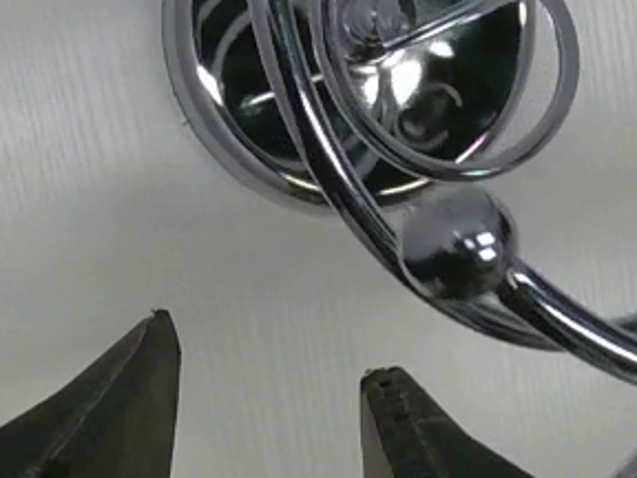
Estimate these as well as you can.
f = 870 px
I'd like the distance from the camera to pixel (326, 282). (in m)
I'd say 0.360 m.

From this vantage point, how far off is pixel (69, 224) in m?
Close to 0.335 m.

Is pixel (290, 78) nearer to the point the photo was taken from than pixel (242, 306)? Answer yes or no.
yes

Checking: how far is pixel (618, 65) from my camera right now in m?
0.380 m.

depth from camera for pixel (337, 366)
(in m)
0.364 m.

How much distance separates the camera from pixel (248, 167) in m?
Looks like 0.338 m.

